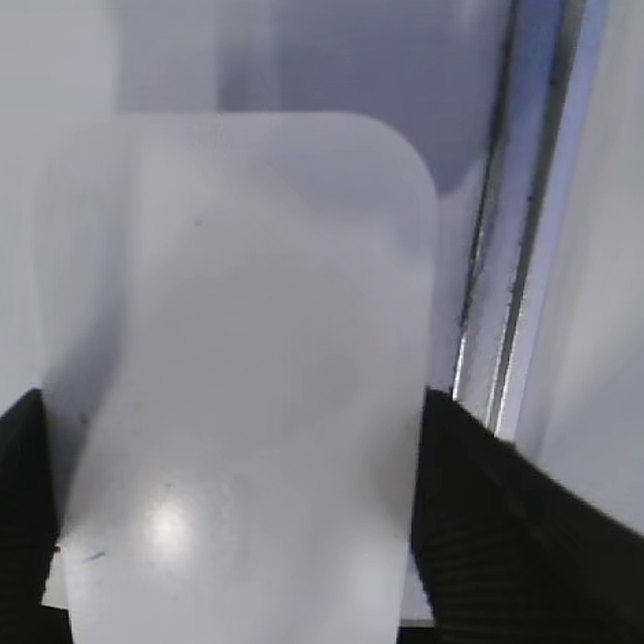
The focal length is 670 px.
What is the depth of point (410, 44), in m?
0.146
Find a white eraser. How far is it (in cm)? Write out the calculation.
Pixel: (237, 328)
Endpoints: (44, 378), (425, 378)
Span in the image = 425 - 44 = 381 px
True span ~ 5.9 cm
Distance from the camera = focal length * true span / span in the image = 670 * 5.9 / 381 = 10.4 cm
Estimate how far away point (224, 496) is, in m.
0.110
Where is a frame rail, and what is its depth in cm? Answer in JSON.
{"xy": [512, 259], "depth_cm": 16.6}
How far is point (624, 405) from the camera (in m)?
0.195
